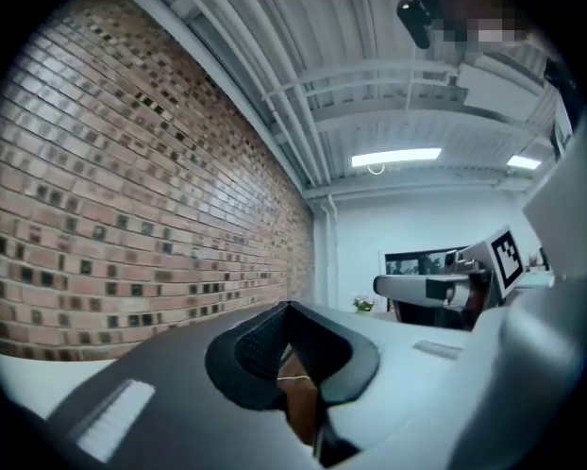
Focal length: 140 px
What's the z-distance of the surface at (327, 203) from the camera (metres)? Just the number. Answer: 2.64
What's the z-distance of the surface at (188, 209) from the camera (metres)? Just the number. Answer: 0.59
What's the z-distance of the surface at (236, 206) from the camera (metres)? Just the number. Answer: 0.92
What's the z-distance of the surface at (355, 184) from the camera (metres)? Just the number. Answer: 2.31
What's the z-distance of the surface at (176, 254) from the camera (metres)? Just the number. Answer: 0.52
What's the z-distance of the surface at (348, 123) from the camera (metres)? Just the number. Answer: 1.33
